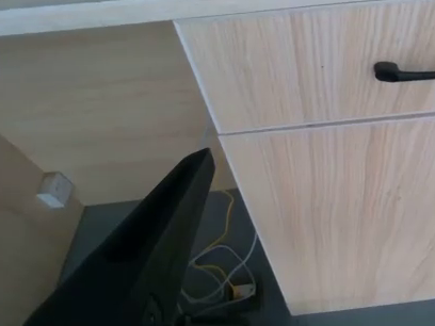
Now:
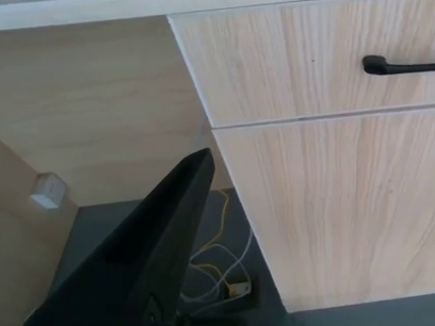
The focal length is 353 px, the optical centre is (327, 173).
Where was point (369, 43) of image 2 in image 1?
[381, 49]
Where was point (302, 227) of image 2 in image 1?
[308, 232]
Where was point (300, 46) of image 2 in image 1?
[309, 52]
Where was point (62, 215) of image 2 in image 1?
[67, 214]
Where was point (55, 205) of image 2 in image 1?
[61, 204]
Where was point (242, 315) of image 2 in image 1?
[245, 317]
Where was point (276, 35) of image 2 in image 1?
[285, 41]
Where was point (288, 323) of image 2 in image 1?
[292, 325]
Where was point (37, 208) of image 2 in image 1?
[43, 207]
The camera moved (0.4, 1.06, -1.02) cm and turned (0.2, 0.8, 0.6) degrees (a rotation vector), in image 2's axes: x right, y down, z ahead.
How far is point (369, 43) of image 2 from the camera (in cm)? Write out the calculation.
Same point in image 1: (381, 49)
Lens distortion: small
With the camera's turn undone = (381, 49) rotated by (-0.2, -0.8, -0.6) degrees = (375, 50)
Disparity in y = 50 - 43 = 7 px, too small to triangulate
Depth ~ 32.5 cm
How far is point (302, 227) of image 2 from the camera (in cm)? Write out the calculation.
Same point in image 1: (308, 232)
Lens distortion: small
With the camera's turn undone = (308, 232) rotated by (-0.2, -0.8, -0.6) degrees = (304, 234)
Disparity in y = 234 - 227 = 7 px, too small to triangulate
Depth ~ 61.1 cm
